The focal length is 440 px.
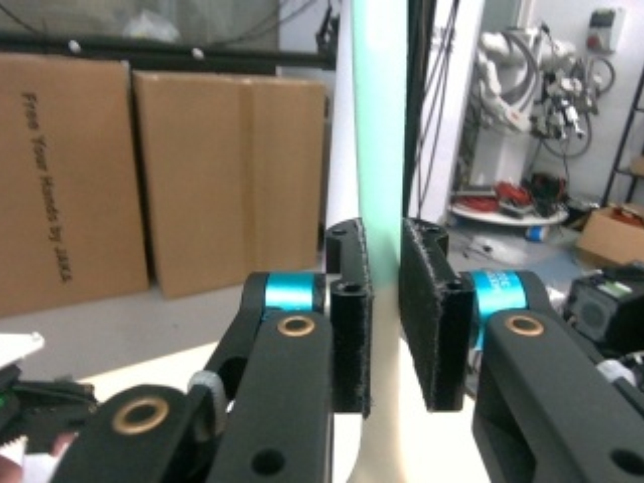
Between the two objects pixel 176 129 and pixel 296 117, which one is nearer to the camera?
pixel 176 129

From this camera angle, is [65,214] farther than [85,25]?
No

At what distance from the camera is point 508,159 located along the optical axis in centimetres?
282.7

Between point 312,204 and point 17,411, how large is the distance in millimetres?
1865

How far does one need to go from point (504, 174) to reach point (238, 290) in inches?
75.98

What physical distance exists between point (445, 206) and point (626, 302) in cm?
134.3

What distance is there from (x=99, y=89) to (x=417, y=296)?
180.9 cm

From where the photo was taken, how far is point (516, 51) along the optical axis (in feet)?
8.114

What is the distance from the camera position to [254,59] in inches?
44.64

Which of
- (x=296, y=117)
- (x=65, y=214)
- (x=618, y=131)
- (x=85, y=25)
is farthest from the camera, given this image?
(x=618, y=131)

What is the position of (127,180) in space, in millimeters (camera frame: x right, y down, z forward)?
(-773, -245, 1764)

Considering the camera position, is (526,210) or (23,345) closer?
(23,345)

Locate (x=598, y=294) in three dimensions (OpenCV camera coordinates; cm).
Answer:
(91.1, 17.6, 139.8)

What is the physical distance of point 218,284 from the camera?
6.687 feet

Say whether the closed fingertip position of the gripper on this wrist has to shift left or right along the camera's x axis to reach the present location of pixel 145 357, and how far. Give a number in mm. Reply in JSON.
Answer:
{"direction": "left", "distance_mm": 641}

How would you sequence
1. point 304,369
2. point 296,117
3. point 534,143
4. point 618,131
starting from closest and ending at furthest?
point 304,369, point 296,117, point 618,131, point 534,143

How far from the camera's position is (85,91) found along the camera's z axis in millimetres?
1582

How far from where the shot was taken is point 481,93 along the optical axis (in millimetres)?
2534

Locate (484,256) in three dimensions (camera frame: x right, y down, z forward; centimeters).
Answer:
(91.1, 8.5, 242.3)

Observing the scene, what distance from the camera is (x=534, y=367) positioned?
0.196 feet

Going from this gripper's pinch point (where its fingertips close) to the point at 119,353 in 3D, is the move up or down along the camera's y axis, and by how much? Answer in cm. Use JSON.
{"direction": "down", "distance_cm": 39.5}

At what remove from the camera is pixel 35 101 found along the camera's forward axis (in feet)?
4.974

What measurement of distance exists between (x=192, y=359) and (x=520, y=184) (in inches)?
112.89

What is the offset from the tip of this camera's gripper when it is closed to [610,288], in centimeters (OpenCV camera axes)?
(94.8, 14.9, 130.0)

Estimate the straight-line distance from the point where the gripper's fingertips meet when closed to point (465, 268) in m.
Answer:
2.283

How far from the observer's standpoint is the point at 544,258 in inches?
96.42

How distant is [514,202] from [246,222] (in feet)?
5.725
